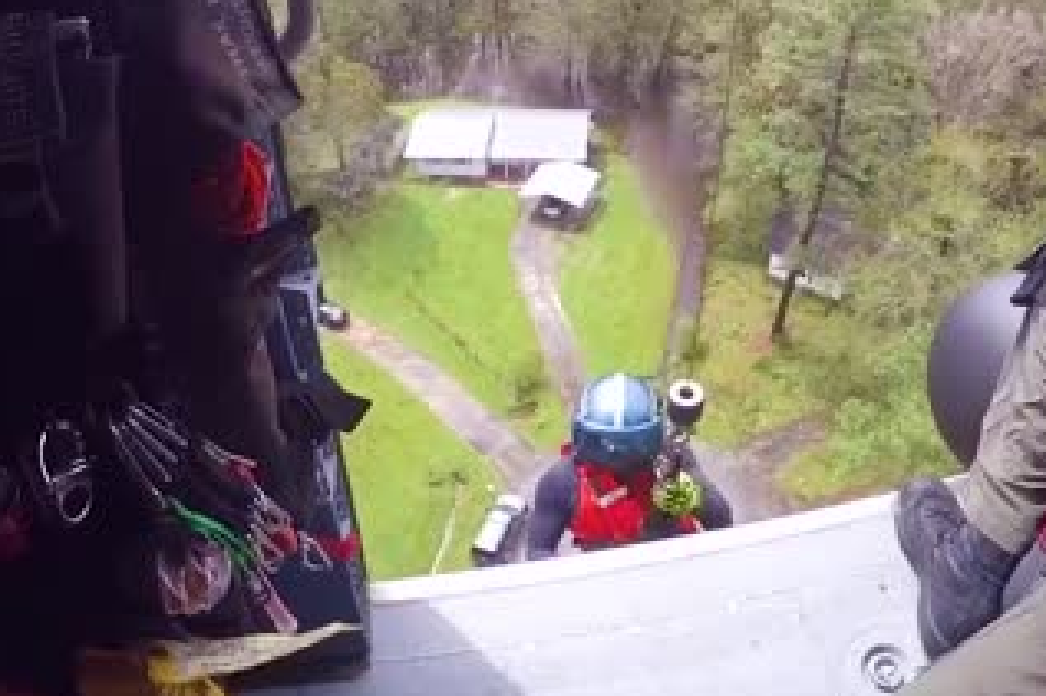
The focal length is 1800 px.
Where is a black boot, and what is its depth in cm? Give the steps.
Position in the image: (948, 565)
Opposite edges: (922, 479), (968, 634)
Apparent span = √((968 − 922)² + (634 − 479)²) = 162 px
True span ≈ 22.0 cm
Distance from the camera = focal length × true span ÷ apparent span = 1800 × 22.0 ÷ 162 = 244.4 cm
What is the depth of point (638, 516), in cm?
272.2
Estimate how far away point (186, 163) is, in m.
1.84
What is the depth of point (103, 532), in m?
1.82
